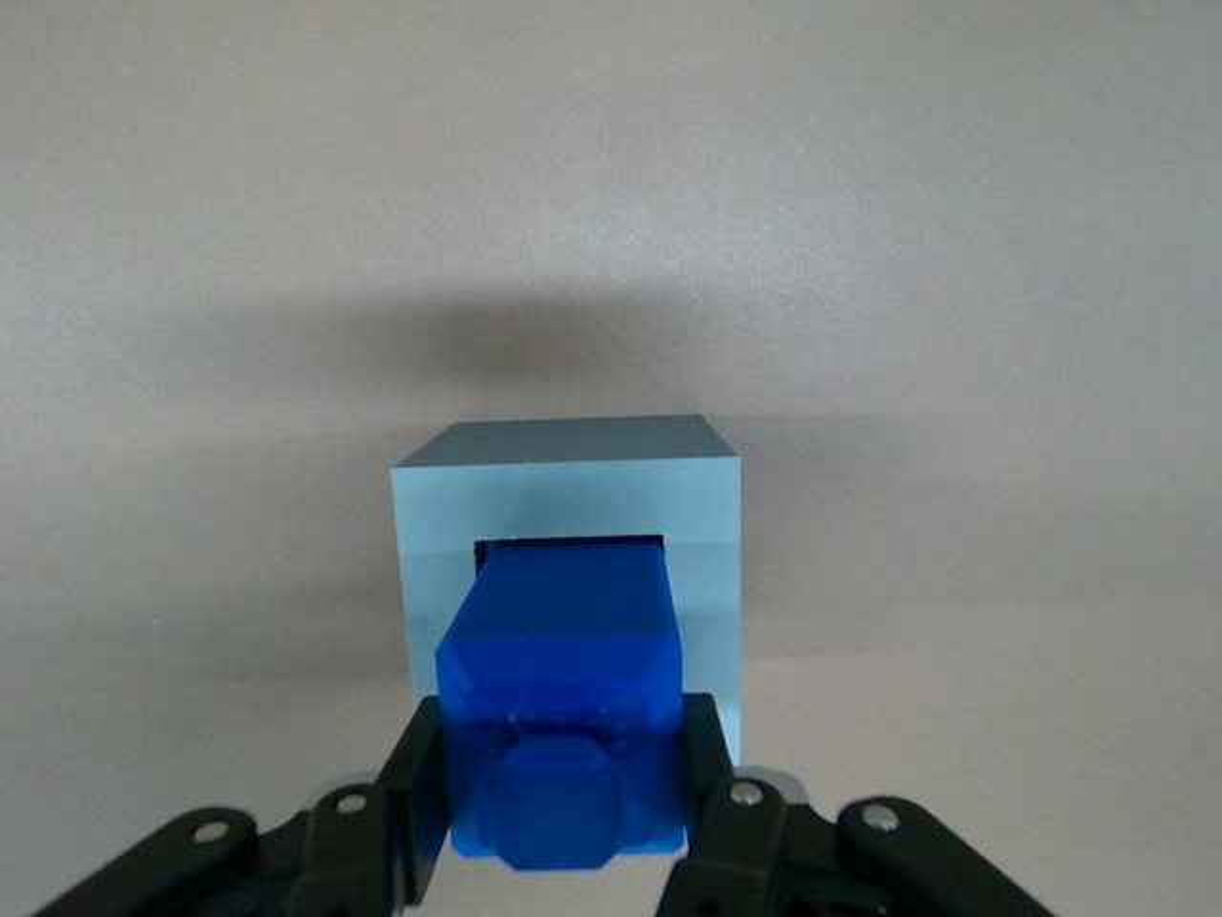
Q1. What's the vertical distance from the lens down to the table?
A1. 26.2 cm.

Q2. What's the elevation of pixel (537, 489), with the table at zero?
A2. 7.7 cm.

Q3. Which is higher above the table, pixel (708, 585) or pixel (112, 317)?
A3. Pixel (708, 585).

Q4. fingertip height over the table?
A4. 11.9 cm.

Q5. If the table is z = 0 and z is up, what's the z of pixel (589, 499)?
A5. 7.7 cm.

